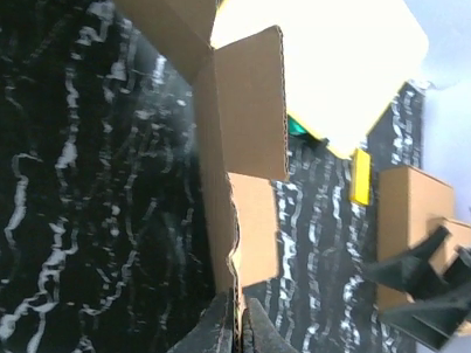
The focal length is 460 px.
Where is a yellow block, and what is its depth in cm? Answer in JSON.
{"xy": [362, 160], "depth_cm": 76.2}
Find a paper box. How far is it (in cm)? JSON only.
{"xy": [354, 42], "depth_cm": 61.3}
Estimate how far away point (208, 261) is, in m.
0.538
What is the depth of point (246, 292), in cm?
57.5
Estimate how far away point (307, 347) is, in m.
0.655
